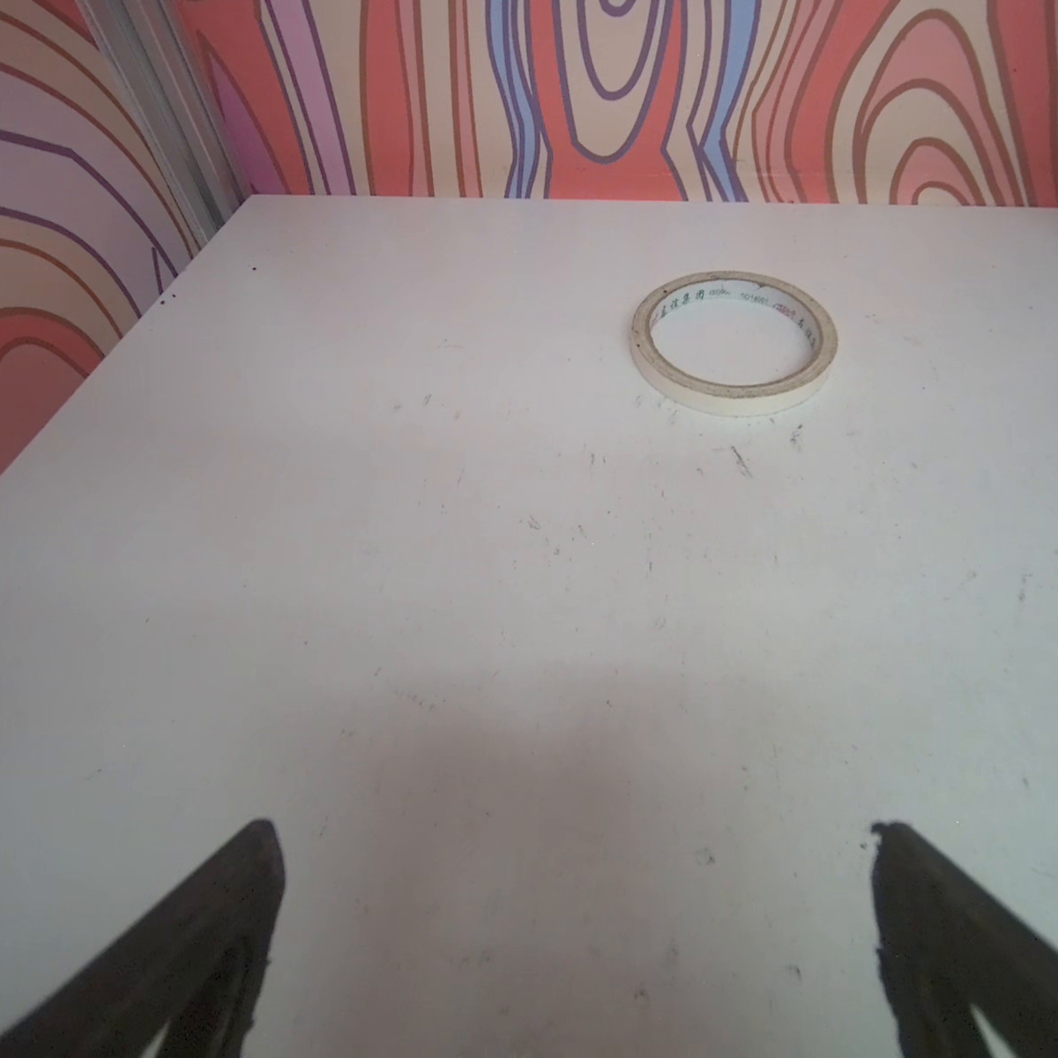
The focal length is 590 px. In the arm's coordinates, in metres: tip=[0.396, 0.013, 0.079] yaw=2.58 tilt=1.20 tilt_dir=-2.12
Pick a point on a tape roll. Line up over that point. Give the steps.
Tape roll: pixel (751, 288)
Spot straight below the gripper: (573, 933)
Gap right in the image ≈ 0.090 m
Gap up in the image ≈ 0.251 m
Image right, in the arm's axes = (cos(yaw), sin(yaw)) = (cos(2.58), sin(2.58)) = (-0.846, 0.533)
Image up, in the arm's axes = (-sin(yaw), cos(yaw)) = (-0.533, -0.846)
Move = gap right × image right + gap up × image up = 0.090 × (-0.846, 0.533) + 0.251 × (-0.533, -0.846) = (-0.210, -0.164) m
Target = tip + move = (0.396, 0.013) + (-0.210, -0.164) = (0.186, -0.151) m
Length of the move = √((-0.210)² + (-0.164)²) = 0.266 m
Lined up before the move (within 0.02 m)? 0.266 ≥ 0.02, so no
